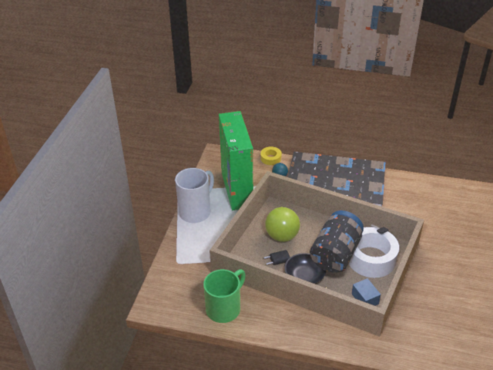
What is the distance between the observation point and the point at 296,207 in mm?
1669

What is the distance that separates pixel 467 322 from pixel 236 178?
0.61 m

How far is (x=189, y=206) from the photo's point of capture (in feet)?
5.25

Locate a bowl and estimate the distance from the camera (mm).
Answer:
(304, 268), 1512 mm

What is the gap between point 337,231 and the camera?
1425 mm

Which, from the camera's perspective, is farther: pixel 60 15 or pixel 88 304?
pixel 60 15

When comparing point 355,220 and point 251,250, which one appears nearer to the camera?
point 355,220

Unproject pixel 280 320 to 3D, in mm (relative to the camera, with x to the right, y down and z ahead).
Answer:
(71, 288, 1415)

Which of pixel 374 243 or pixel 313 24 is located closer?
pixel 374 243

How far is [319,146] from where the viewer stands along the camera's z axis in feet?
10.40

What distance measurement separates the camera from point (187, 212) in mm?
1615

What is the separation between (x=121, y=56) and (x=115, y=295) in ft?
6.69

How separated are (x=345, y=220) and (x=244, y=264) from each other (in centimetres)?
23.9

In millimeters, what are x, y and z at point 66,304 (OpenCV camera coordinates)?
(-477, 318, 1760)

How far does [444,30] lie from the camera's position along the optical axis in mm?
3996

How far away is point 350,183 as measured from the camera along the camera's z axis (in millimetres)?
1707

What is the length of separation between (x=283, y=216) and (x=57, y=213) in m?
0.56

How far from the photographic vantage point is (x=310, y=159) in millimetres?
1782
